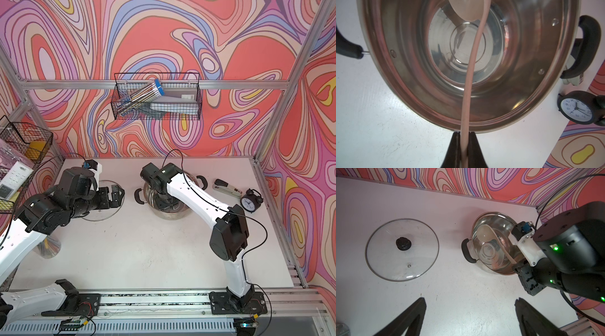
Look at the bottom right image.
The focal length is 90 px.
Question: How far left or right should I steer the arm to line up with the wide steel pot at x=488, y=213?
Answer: 3.0 inches right

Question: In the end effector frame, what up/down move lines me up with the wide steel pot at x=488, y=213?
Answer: 1.5 inches up

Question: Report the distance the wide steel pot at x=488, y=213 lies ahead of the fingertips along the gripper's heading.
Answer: around 14.3 inches

